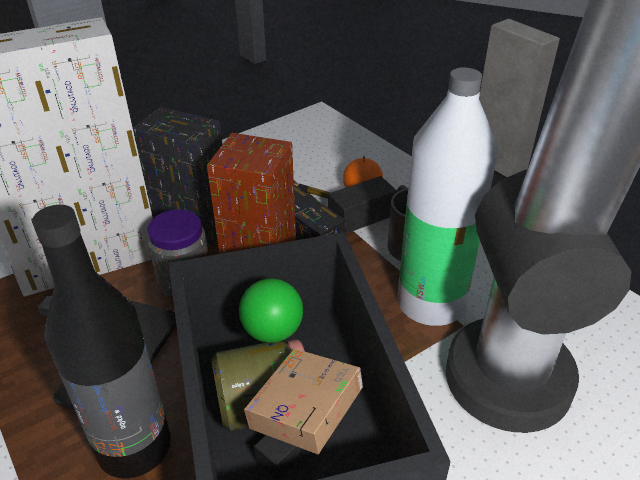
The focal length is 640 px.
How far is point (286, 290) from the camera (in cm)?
64.9
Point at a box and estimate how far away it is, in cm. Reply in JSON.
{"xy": [179, 163], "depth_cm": 81.8}
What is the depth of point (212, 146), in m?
0.833
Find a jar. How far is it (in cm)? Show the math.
Location: (174, 243)
Opposite edges: (152, 258), (206, 246)
Span in pixels = √((206 − 152)² + (258 − 246)²) = 55 px
Actual span ≈ 6.6 cm
Distance = focal length × actual span ÷ span in pixels = 640 × 6.6 ÷ 55 = 76.8 cm
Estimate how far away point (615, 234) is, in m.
1.857
